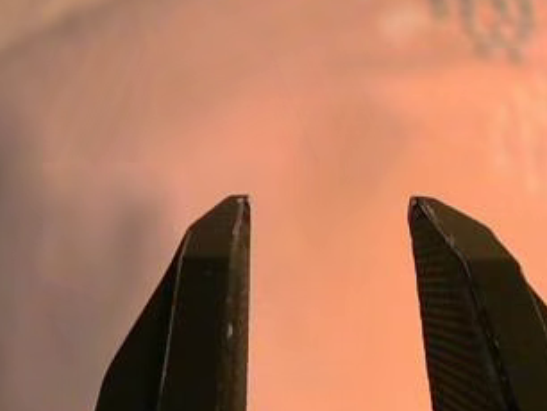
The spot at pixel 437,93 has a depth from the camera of 265 millimeters.
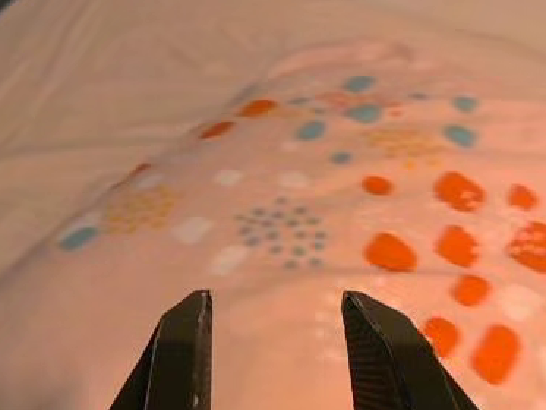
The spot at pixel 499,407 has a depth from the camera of 321 millimeters.
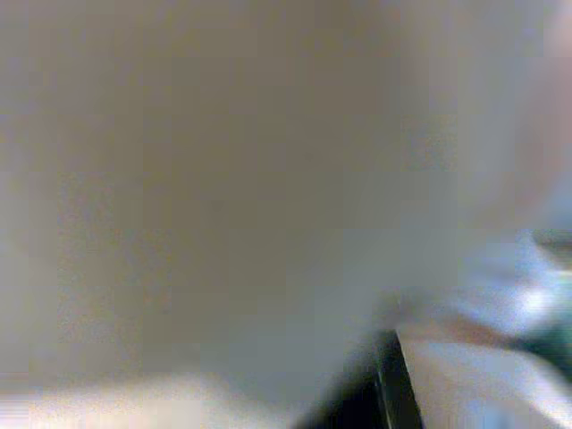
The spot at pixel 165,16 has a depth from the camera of 89 millimeters.
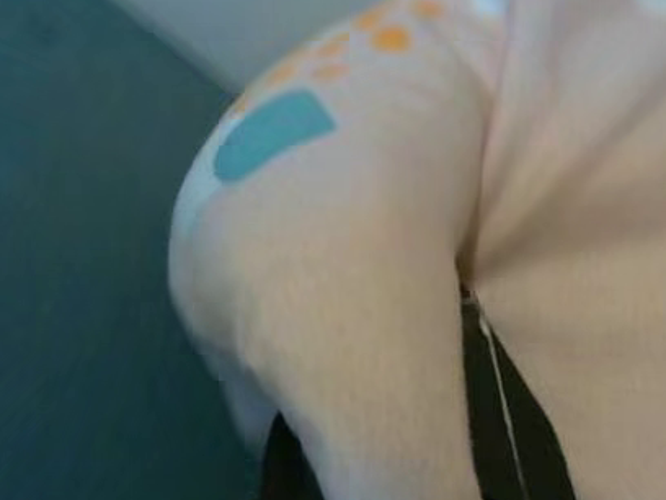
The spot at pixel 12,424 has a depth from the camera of 254 millimeters.
